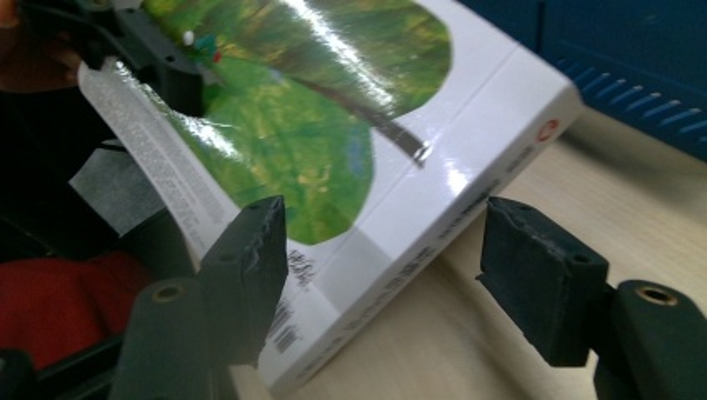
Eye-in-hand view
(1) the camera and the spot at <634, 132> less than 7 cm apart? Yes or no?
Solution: No.
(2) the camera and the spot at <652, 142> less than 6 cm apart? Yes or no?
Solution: No.
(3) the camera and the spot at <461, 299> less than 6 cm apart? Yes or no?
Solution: No.
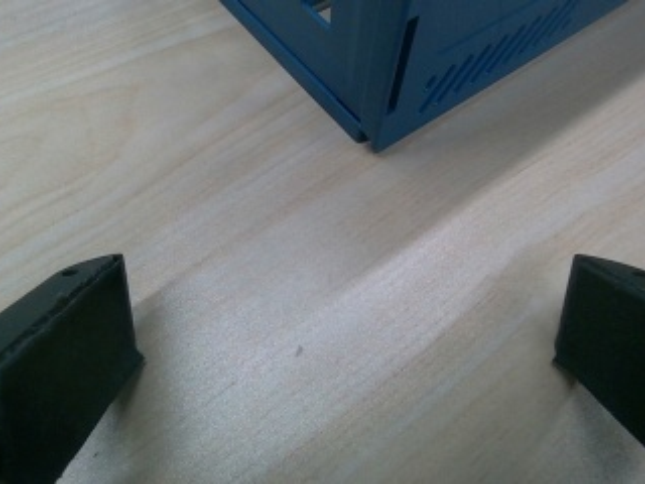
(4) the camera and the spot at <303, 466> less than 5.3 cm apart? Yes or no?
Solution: No.
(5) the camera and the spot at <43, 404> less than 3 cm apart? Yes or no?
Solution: No.
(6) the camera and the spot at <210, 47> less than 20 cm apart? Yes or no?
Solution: Yes.
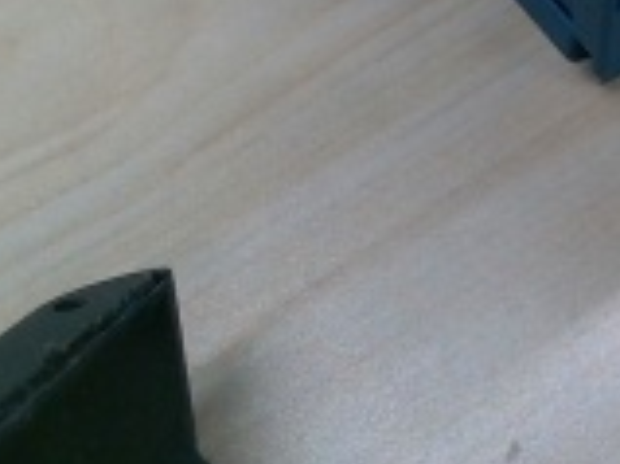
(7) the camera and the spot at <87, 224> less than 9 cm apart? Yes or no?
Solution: No.
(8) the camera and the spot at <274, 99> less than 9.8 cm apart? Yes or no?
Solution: No.
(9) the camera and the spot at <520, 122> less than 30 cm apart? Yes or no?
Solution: Yes.
